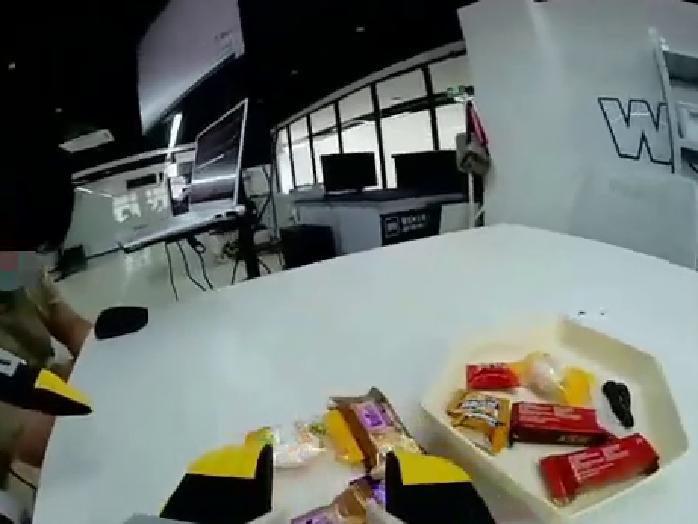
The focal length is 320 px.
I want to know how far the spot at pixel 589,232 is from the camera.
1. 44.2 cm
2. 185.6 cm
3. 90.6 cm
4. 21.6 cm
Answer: 2
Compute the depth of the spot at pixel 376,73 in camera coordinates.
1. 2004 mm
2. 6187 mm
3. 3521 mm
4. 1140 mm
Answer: 3
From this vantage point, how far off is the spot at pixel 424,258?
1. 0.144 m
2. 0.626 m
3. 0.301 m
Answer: 2
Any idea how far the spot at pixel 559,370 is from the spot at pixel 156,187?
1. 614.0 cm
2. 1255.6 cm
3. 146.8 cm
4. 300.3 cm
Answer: 1
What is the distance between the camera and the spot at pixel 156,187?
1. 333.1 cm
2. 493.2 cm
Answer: 2
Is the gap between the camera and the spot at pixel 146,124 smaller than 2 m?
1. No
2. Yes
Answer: 2
